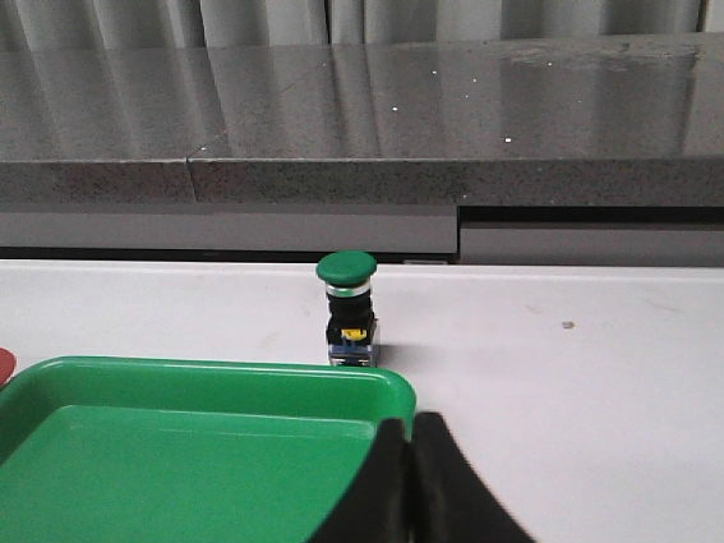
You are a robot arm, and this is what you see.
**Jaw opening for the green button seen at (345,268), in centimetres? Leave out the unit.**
3.7

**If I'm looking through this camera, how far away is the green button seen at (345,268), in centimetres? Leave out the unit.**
39.0

